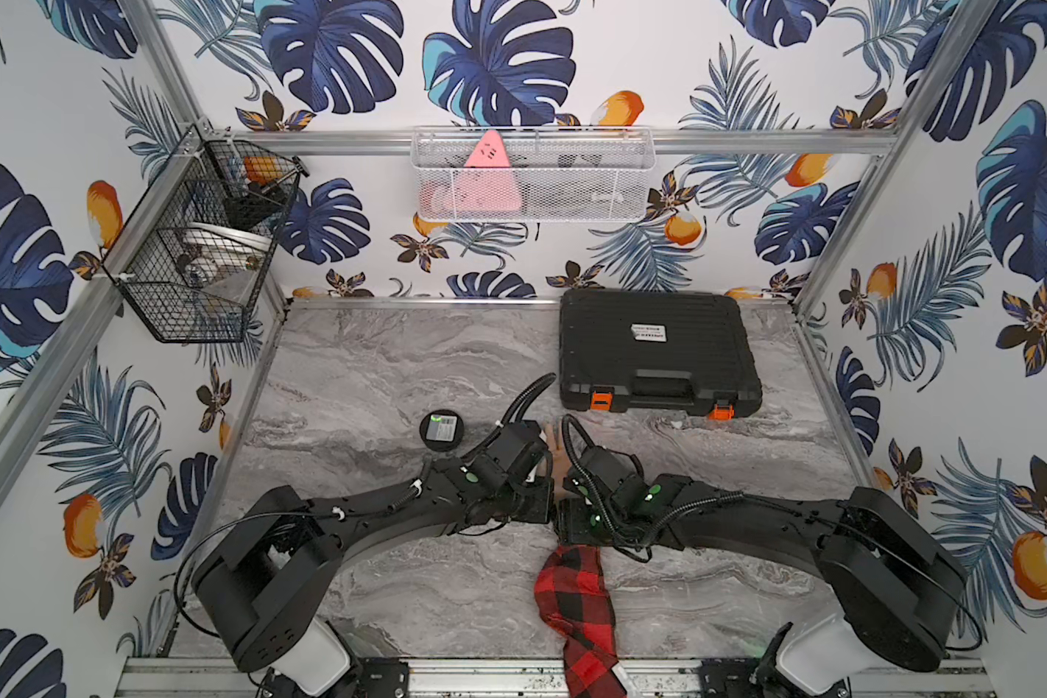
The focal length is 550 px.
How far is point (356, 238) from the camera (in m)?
1.156
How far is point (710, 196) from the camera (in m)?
1.064
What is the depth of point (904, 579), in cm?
47.5
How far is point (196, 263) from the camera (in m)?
0.842
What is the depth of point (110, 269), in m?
0.726
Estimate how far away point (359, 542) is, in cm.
49.4
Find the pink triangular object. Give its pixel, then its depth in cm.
(487, 185), 88.9 cm
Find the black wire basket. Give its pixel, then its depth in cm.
(189, 264), 85.2 cm
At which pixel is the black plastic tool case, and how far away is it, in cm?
(676, 352), 106.5 cm
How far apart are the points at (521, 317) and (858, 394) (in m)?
0.698
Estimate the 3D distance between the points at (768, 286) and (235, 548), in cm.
119.1
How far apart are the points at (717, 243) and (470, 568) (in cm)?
81.5
